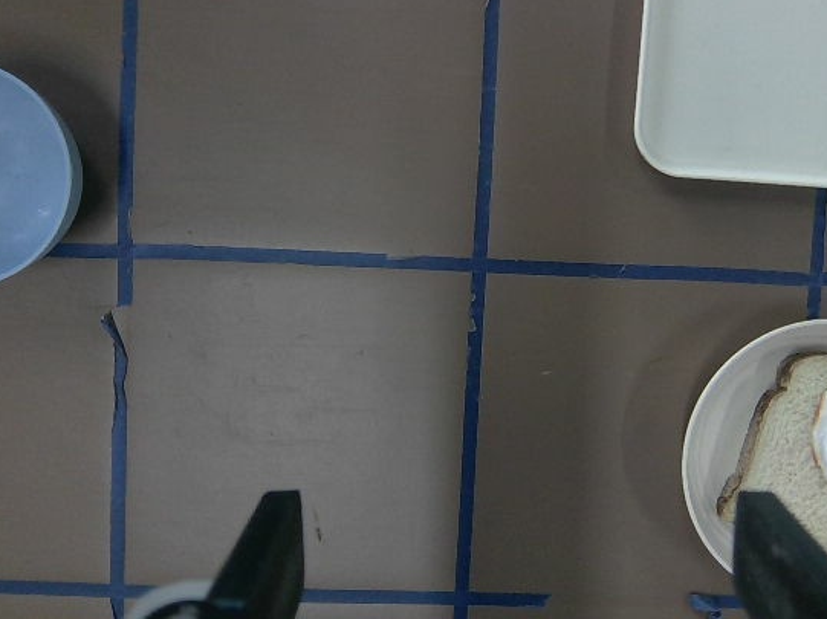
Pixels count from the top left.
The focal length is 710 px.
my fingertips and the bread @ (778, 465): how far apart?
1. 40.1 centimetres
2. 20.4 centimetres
1
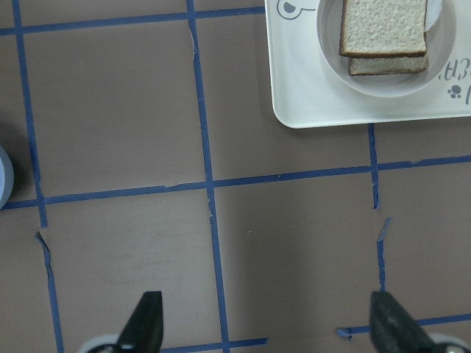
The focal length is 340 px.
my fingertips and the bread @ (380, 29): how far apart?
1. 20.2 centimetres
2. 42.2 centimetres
2
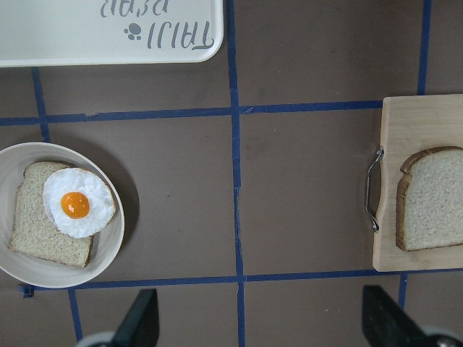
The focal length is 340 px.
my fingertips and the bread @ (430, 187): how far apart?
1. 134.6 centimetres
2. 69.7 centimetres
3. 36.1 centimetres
3
